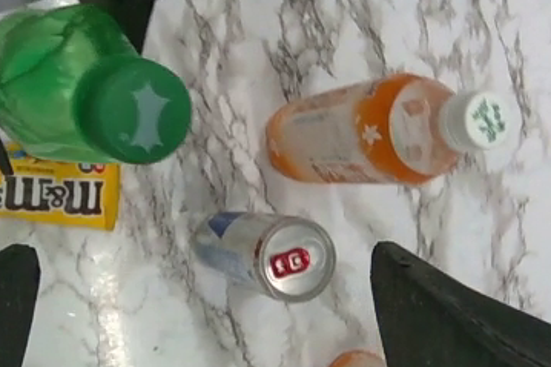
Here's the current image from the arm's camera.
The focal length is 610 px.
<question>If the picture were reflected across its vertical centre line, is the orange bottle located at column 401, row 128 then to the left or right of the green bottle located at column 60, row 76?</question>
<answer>left</answer>
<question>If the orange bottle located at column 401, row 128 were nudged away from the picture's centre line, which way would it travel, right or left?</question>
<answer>right</answer>
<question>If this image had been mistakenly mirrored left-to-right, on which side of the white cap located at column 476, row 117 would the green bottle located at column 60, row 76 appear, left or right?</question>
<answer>right</answer>
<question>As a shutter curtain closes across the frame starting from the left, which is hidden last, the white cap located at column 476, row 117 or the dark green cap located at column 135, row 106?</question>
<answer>the white cap</answer>
